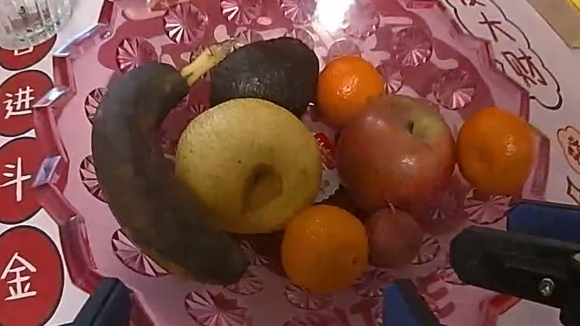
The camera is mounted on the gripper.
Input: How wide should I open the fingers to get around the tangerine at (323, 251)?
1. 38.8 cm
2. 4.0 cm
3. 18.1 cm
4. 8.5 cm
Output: 2
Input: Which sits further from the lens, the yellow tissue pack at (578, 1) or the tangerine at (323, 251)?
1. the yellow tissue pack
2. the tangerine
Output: 1
